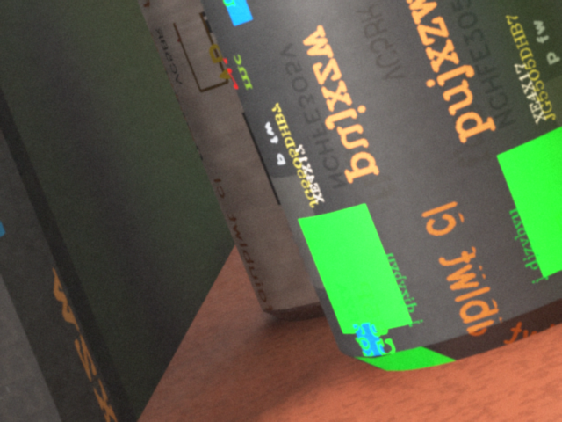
> what depth is pixel (x=242, y=126) at
(in cm) No need to be exact. Use a full sentence.
The camera depth at pixel (x=242, y=126) is 53 cm.
> What's the depth of pixel (x=85, y=299) in this frame? (in cm) No need to be exact. Use a full sentence.
Pixel (x=85, y=299) is at a depth of 50 cm.
> depth of pixel (x=382, y=90)
(in cm) No need to be exact. Use a full sentence.
Pixel (x=382, y=90) appears at a camera distance of 41 cm.
> How far does pixel (x=413, y=305) lie from the point of view of this shot? (in cm) No need to be exact. Use a full sentence.
From where the picture was taken, pixel (x=413, y=305) is about 42 cm away.
> Which sits closer to the camera, pixel (x=277, y=405) or pixel (x=147, y=280), in this frame? Use a full sentence.
In this photo, of pixel (x=277, y=405) and pixel (x=147, y=280), the one closer to the camera is pixel (x=277, y=405).
> In the actual world, pixel (x=242, y=126) is how far from pixel (x=413, y=305)? (in cm) No need to be exact. Use a full sentence.
The segment joining pixel (x=242, y=126) and pixel (x=413, y=305) has a length of 12 cm.
> So how far away from us is pixel (x=401, y=125) in this picture? (in cm) No need to be exact. Use a full sentence.
The z-distance from the camera to pixel (x=401, y=125) is 41 cm.
> How far apart are pixel (x=85, y=299) and pixel (x=382, y=90) in real space, point to point? (in cm) No need to be exact. Use a full sentence.
As the crow flies, pixel (x=85, y=299) to pixel (x=382, y=90) is 12 cm.
